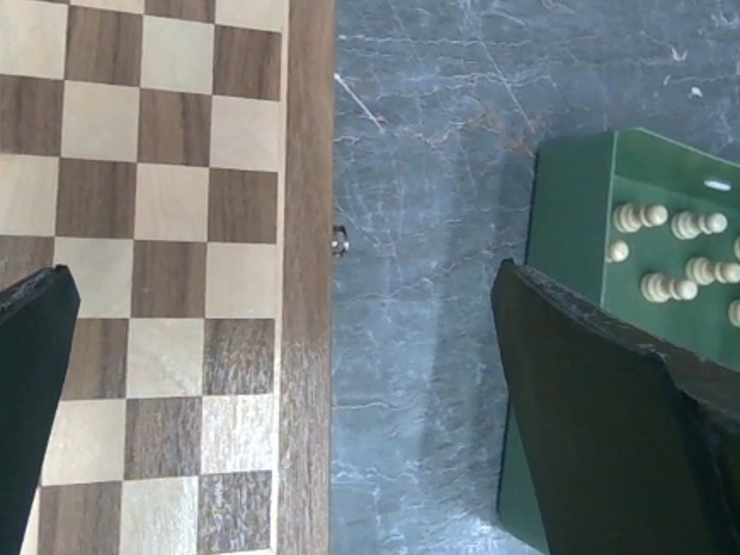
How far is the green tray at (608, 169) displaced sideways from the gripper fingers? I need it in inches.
Measured sideways from the fingers, the position of the green tray at (608, 169) is 5.8 in to the right.
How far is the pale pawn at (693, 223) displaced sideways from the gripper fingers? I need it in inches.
Measured sideways from the fingers, the position of the pale pawn at (693, 223) is 9.1 in to the right.
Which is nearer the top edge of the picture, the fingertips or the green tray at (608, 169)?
The green tray at (608, 169) is closer to the top edge than the fingertips.
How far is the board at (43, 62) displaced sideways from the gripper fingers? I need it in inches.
Measured sideways from the fingers, the position of the board at (43, 62) is 3.7 in to the left.
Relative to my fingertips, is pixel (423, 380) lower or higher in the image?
In the image, pixel (423, 380) appears lower than the fingertips.
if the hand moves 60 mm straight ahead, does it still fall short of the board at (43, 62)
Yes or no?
Yes.
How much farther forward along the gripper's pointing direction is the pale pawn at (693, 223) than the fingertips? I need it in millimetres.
Looking down the gripper's axis, the fingertips are behind the pale pawn at (693, 223) by 167 mm.
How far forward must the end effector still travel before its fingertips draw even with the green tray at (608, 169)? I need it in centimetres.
Depth-wise, along the approach, the green tray at (608, 169) lies in front of the fingers by 14.1 cm.
